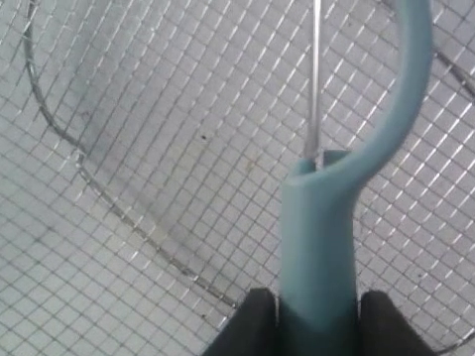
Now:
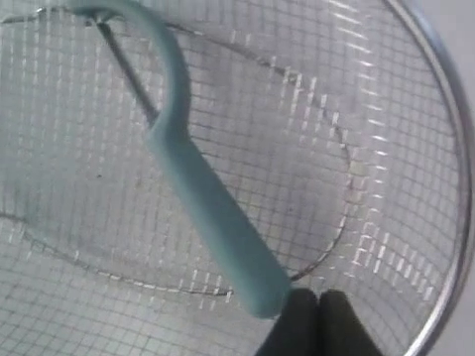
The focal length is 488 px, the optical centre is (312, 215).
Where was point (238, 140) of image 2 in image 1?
[402, 178]
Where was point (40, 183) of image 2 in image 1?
[129, 119]
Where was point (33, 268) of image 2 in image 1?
[75, 212]
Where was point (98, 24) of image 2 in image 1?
out of view
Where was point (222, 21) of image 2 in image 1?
[457, 33]
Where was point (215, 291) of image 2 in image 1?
hidden
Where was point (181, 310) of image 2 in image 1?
hidden
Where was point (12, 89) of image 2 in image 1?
out of view
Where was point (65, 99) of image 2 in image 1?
[209, 35]
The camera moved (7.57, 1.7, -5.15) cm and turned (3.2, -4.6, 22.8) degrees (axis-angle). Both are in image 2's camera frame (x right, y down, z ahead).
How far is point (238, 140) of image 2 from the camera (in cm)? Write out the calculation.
In image 1: (402, 178)
Lens distortion: small
Without the rotation = (402, 178) rotated by (-3.2, 4.6, -22.8) degrees = (425, 164)
Shift in x = 425 - 238 = 187 px
Pixels from centre = 425 - 312 = 113 px
Depth = (focal length · move right - pixels from centre · move ahead) / shift = (488 · 7.57 - 113 · (-5.15)) / 187 = (3694.16 - (-581.95)) / 187 = 4276.11 / 187 = 22.9 cm
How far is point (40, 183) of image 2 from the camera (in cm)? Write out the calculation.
In image 1: (129, 119)
Lens distortion: small
Without the rotation = (129, 119) rotated by (-3.2, 4.6, -22.8) degrees = (156, 217)
Shift in x = 156 - 40 = 116 px
Pixels from centre = 156 - 312 = -156 px
Depth = (focal length · move right - pixels from centre · move ahead) / shift = (488 · 7.57 - (-156) · (-5.15)) / 116 = (3694.16 - 803.4) / 116 = 2890.76 / 116 = 24.9 cm
